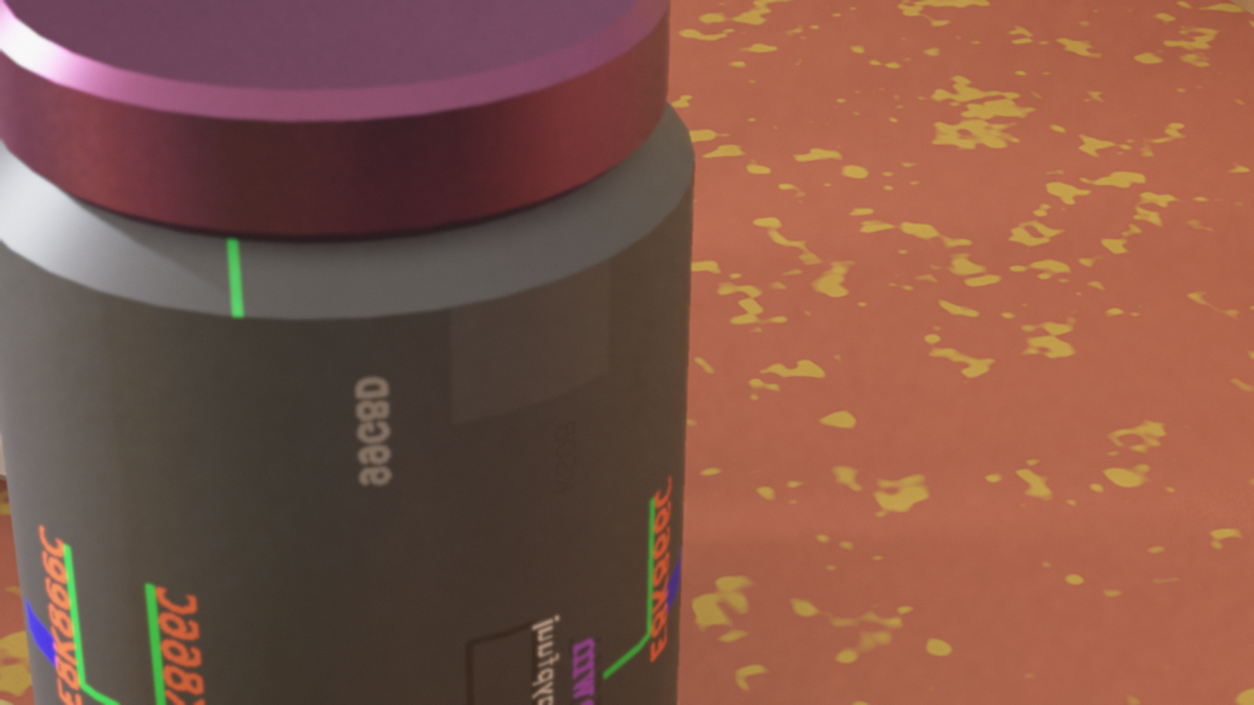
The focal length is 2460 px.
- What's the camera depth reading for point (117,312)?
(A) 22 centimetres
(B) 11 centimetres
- (A)
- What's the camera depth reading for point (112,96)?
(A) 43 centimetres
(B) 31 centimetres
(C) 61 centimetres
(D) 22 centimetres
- (D)
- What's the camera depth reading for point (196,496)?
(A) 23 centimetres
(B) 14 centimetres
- (A)
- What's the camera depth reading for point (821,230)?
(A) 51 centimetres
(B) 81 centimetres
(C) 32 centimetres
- (A)
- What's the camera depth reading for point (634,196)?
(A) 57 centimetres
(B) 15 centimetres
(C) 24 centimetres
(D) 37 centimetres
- (C)
